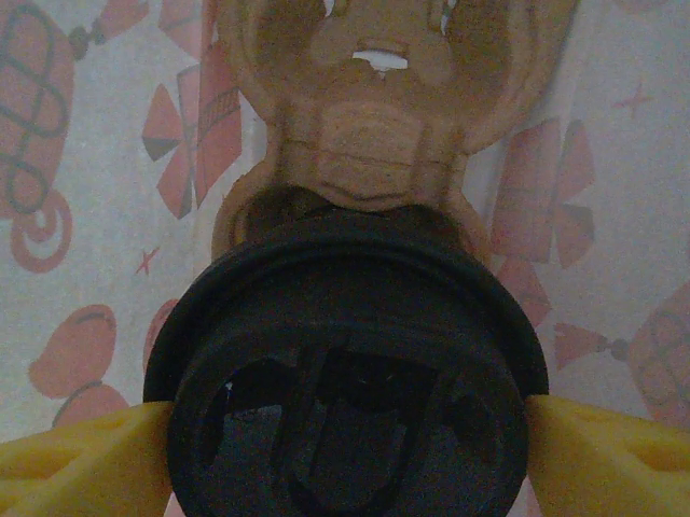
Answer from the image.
1. Distance of the black-lidded cup @ (345, 355) from camera < 17 cm?
a) Yes
b) No
a) Yes
2. please estimate depth for pixel (302, 327)
a) 1.6 cm
b) 7.2 cm
c) 3.4 cm
b) 7.2 cm
3. What depth does the camera see pixel (151, 401) at?
a) 4.7 cm
b) 6.6 cm
c) 3.4 cm
d) 9.2 cm
d) 9.2 cm
4. I want to know how far the black-lidded cup @ (345, 355) is from pixel (348, 442).
a) 1.9 cm
b) 3.1 cm
a) 1.9 cm
5. Distance of pixel (348, 442) from the lens?
a) 8.0 cm
b) 4.1 cm
a) 8.0 cm
